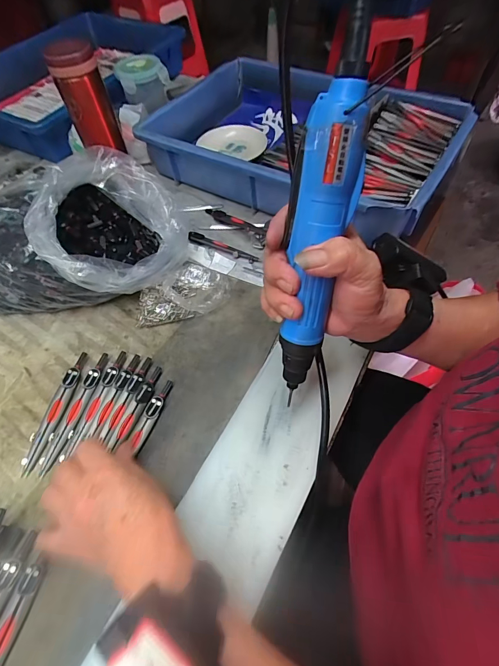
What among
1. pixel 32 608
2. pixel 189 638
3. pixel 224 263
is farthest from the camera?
pixel 224 263

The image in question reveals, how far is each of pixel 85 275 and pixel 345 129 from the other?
29.5cm

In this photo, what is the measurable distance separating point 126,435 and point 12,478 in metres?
0.114

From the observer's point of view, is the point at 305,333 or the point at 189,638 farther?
the point at 305,333

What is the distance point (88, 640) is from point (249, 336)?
11.65 inches

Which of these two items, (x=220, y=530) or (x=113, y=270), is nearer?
(x=220, y=530)

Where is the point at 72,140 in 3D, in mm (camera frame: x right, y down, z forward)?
(-291, -316, 590)

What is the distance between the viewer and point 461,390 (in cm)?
26.9

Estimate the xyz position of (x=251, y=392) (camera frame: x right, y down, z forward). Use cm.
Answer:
(0.2, 6.1, 36.9)

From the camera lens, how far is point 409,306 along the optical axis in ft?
0.931

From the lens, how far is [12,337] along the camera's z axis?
0.439m

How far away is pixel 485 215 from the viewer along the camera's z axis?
146.2cm

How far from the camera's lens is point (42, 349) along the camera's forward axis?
424 millimetres

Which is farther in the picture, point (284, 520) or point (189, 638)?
point (284, 520)

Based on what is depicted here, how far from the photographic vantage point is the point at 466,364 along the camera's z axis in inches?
10.98

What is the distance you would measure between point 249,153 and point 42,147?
0.364 metres

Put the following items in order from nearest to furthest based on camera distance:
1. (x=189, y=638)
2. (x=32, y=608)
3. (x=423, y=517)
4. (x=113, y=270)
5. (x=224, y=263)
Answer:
1. (x=189, y=638)
2. (x=423, y=517)
3. (x=32, y=608)
4. (x=113, y=270)
5. (x=224, y=263)

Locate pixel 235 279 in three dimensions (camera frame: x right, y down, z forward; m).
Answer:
(-0.018, -0.070, 0.464)

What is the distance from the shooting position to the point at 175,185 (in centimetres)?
59.6

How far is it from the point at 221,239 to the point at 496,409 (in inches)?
15.45

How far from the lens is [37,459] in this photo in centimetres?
35.0

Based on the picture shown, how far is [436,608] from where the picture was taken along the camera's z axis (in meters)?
0.215

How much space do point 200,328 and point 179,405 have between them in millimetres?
99
